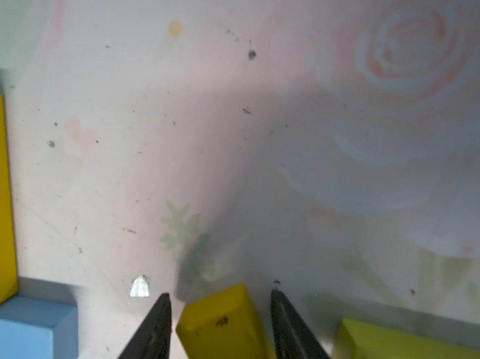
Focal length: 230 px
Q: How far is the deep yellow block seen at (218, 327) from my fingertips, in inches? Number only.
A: 0.4
